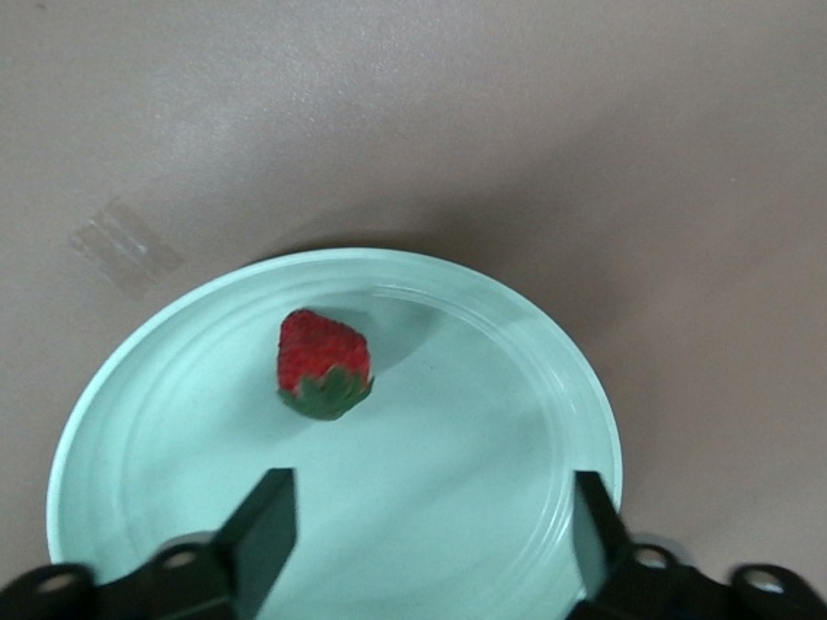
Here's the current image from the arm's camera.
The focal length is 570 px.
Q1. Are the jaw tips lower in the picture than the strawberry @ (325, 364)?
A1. Yes.

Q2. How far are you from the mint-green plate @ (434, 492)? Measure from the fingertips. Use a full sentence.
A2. The gap between the jaw tips and the mint-green plate @ (434, 492) is about 67 millimetres.

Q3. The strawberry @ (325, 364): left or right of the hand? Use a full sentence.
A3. Relative to my fingers, the strawberry @ (325, 364) is on my left.

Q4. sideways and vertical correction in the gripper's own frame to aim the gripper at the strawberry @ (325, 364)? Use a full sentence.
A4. The alignment correction needed for the strawberry @ (325, 364) in the gripper's own frame is 36 millimetres left and 33 millimetres up.

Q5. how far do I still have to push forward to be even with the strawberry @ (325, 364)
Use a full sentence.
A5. Along the gripper's pointing direction, the strawberry @ (325, 364) lies ahead of the fingertips by 19 millimetres.

